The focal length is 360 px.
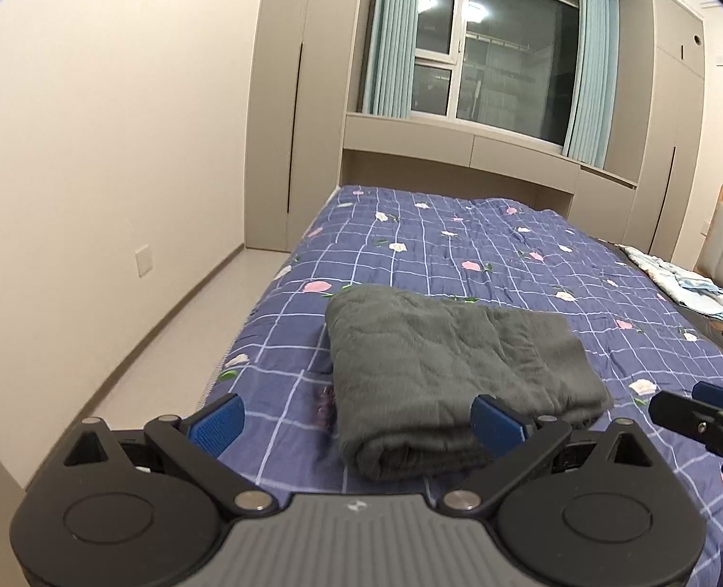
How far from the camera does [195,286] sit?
1.48 m

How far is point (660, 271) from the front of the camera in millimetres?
1041

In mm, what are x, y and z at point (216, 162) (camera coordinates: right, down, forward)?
(-669, -615, 1481)

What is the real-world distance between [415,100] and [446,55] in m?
0.41

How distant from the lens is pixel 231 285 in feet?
5.30

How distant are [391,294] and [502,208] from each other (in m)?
1.10

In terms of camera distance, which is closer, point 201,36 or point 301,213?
point 201,36

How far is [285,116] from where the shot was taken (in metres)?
1.68

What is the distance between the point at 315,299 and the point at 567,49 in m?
2.89

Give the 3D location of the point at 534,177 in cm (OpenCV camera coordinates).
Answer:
(94.6, -64.7, 172.3)

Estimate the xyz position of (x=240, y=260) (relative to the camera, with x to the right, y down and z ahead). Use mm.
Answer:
(-663, -183, 1875)

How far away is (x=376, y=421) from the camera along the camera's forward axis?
0.23m

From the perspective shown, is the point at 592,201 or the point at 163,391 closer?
the point at 163,391

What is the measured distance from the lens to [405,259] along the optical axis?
71.3 centimetres

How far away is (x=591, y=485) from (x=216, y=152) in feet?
5.65

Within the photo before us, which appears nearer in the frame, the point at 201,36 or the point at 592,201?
the point at 201,36

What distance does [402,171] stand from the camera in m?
2.00

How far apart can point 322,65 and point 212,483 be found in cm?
192.4

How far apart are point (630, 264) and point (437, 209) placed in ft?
2.72

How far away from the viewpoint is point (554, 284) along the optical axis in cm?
70.8

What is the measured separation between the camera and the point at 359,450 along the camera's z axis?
0.754 ft

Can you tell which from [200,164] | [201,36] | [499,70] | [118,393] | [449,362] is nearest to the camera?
[449,362]

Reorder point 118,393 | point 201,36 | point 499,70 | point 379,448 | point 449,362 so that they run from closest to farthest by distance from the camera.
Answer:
1. point 379,448
2. point 449,362
3. point 118,393
4. point 201,36
5. point 499,70
